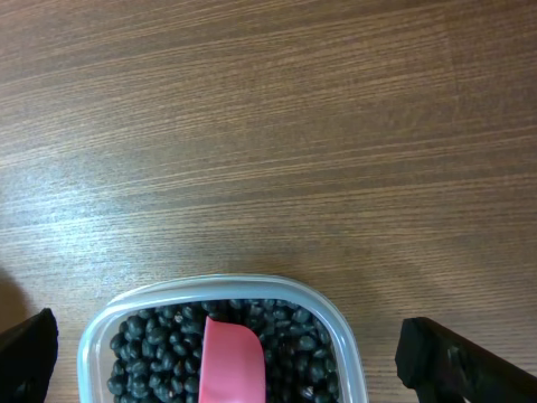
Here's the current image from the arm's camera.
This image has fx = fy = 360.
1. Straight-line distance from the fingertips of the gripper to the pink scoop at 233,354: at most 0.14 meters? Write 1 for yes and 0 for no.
1
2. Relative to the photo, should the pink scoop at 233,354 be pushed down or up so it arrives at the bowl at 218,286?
Up.
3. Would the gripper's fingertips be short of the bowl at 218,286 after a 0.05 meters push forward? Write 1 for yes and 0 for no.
1
